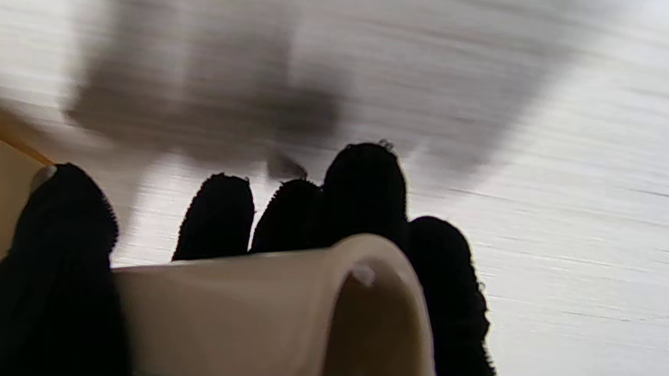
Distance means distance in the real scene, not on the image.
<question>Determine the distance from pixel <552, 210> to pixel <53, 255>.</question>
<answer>5.7 inches</answer>
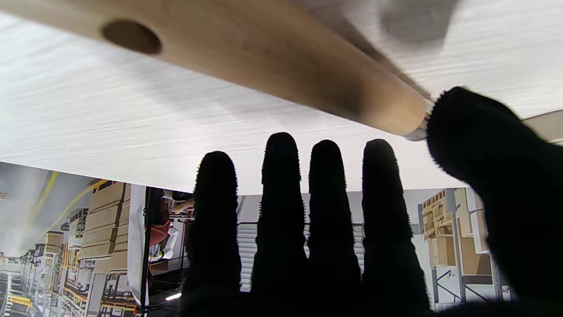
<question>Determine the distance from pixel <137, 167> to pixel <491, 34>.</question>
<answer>14.2 inches</answer>
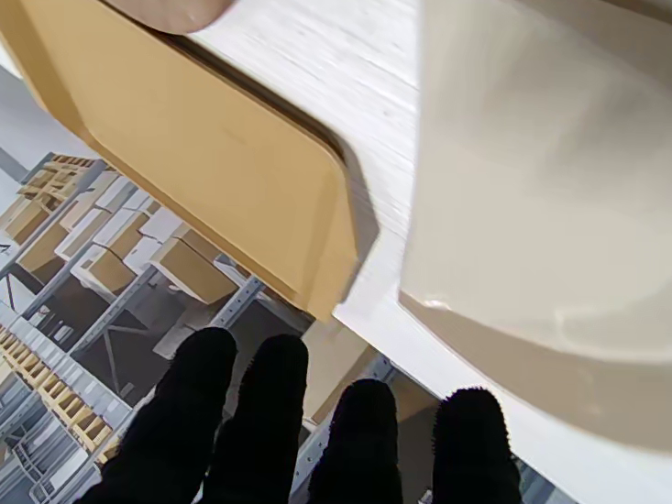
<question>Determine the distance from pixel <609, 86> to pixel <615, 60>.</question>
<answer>0.4 inches</answer>
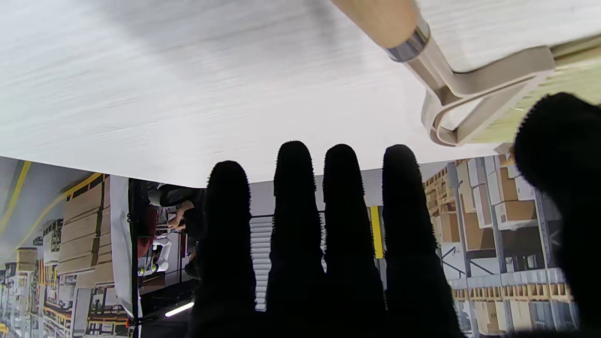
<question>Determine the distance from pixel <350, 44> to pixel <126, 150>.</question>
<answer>12.0 inches</answer>
